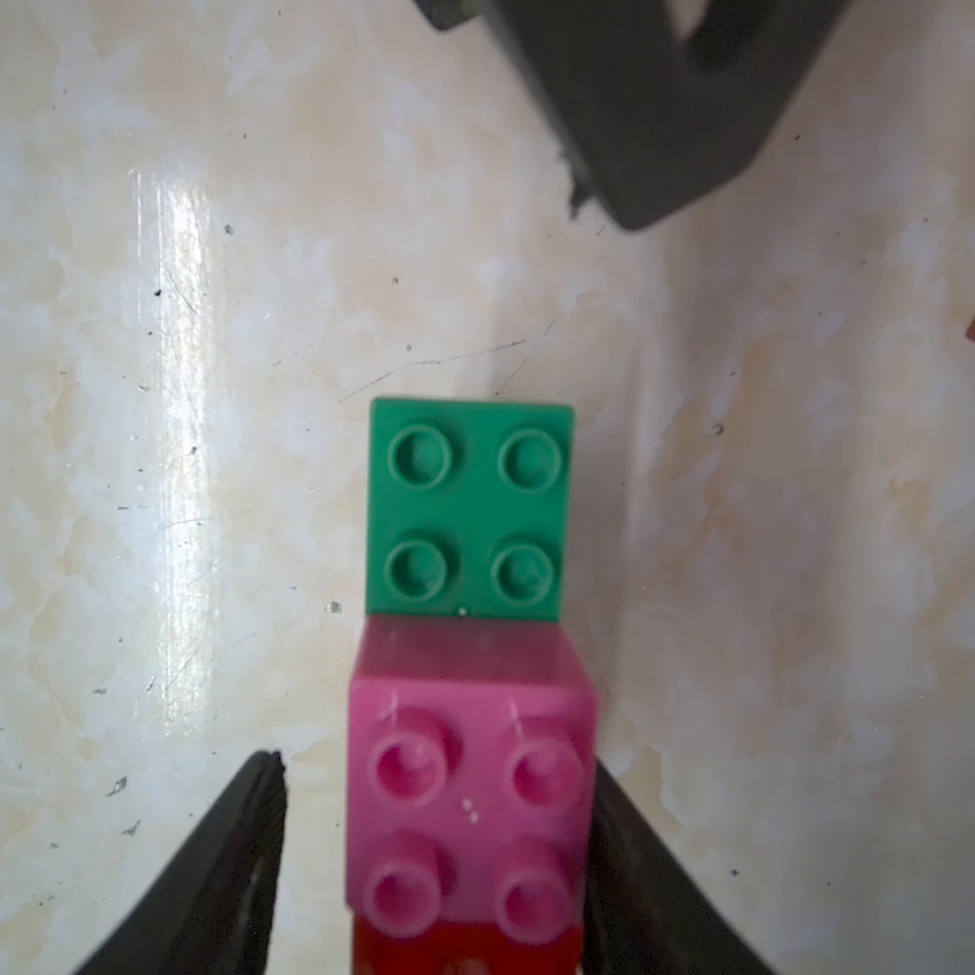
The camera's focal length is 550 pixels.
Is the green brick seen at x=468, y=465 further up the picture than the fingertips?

Yes

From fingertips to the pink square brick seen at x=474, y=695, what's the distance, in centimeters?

Roughly 4 centimeters

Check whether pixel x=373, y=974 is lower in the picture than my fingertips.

Yes

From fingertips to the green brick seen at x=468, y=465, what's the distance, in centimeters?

Roughly 5 centimeters

